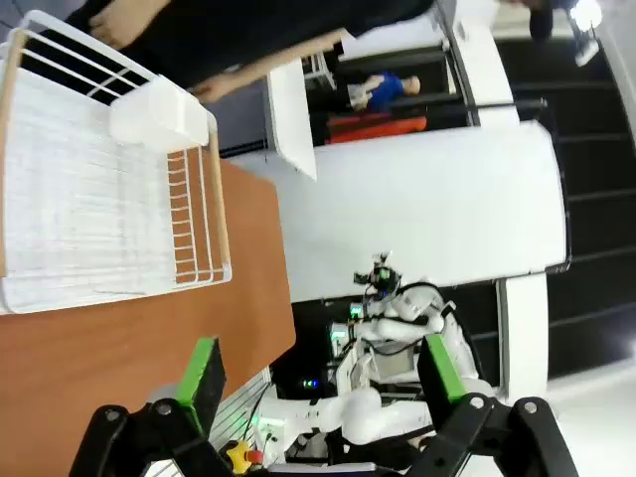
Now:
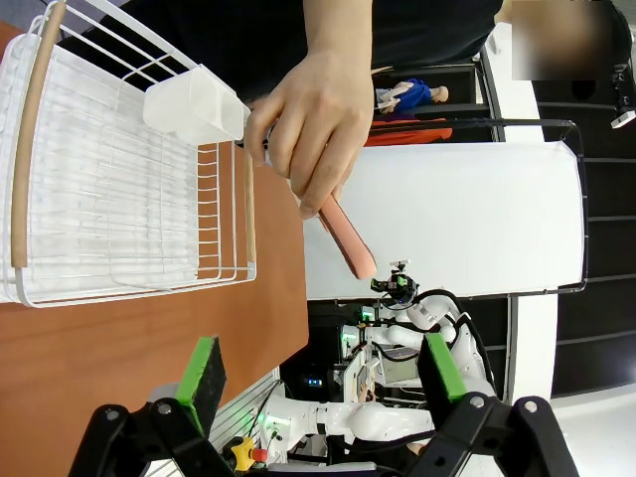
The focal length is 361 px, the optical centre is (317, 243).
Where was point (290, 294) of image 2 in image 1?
[272, 293]
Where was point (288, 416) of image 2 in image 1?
[281, 417]
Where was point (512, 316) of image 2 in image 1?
[501, 301]
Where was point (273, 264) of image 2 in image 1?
[253, 266]
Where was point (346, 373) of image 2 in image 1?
[339, 371]
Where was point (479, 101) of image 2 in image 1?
[452, 90]
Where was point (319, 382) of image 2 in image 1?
[314, 383]
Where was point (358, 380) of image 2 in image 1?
[351, 378]
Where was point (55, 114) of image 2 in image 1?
[25, 134]
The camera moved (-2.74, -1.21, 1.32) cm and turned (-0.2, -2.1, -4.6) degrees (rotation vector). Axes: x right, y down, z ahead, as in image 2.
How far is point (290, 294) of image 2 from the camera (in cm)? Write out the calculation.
Same point in image 1: (272, 293)
Lens distortion: small
Without the rotation = (272, 293) rotated by (0.2, 2.1, 4.6) degrees = (282, 288)
Disparity in x = 282 − 290 = -8 px, too small to triangulate
Estimated depth ≈ 113.1 cm
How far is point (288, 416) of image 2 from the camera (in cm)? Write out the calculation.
Same point in image 1: (281, 417)
Lens distortion: too large to triangulate
Estimated depth ≈ 103.5 cm
